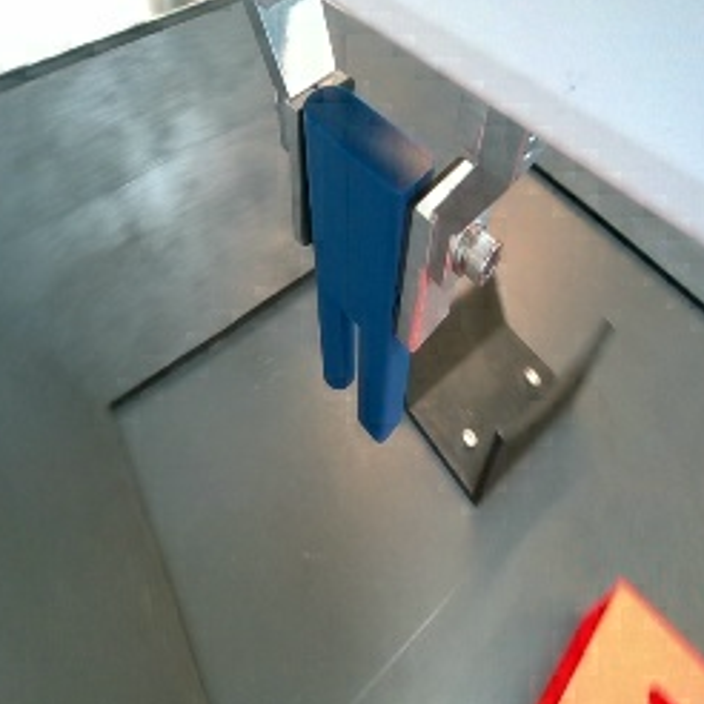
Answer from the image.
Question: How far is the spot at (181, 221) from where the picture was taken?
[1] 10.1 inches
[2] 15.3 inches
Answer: 2

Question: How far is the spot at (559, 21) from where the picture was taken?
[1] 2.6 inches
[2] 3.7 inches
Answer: 1

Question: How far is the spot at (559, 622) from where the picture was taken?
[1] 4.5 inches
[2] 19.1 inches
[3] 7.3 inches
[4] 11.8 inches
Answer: 4

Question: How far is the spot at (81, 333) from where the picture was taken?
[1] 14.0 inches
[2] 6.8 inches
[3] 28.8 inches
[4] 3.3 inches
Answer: 1

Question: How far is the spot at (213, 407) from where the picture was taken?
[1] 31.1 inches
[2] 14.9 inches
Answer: 2

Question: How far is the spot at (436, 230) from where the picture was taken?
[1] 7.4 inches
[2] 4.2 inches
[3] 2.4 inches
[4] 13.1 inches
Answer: 2

